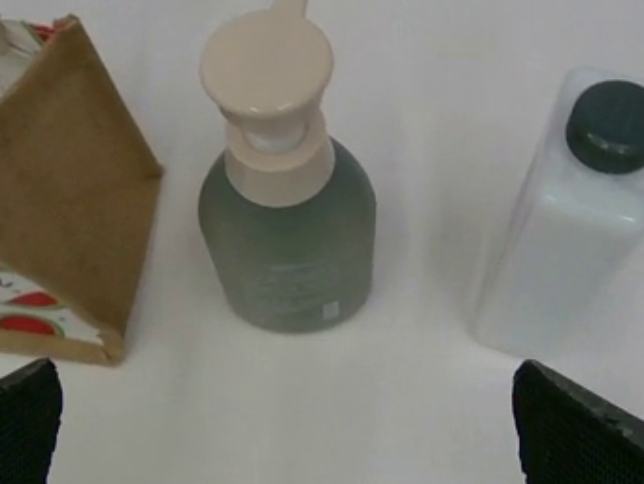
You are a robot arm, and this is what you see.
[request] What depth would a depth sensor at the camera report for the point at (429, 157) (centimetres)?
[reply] ~48.8 centimeters
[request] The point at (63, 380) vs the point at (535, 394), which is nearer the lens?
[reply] The point at (535, 394)
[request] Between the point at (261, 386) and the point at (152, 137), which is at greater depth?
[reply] The point at (152, 137)
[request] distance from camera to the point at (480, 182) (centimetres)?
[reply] ~47.8 centimeters
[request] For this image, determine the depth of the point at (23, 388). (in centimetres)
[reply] ~12.5 centimeters
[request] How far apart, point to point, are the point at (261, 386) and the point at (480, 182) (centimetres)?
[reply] ~19.0 centimeters
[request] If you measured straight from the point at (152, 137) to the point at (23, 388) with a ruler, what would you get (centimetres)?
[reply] ~39.5 centimeters
